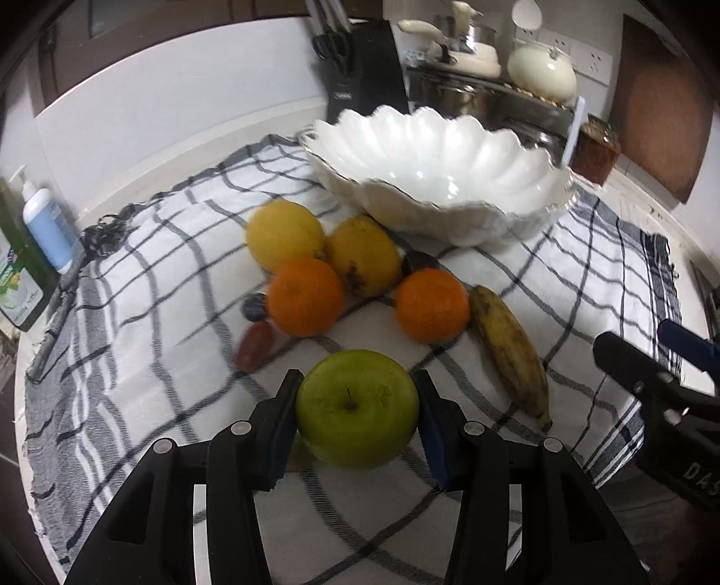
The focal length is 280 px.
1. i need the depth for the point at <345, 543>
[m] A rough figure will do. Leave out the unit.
0.10
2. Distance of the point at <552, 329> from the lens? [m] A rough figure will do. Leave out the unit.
0.17
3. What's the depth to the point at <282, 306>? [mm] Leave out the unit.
153
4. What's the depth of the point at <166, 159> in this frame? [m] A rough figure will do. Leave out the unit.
0.32
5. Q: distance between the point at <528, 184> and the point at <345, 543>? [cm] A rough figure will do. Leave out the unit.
37
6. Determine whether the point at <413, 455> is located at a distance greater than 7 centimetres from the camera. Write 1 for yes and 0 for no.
1
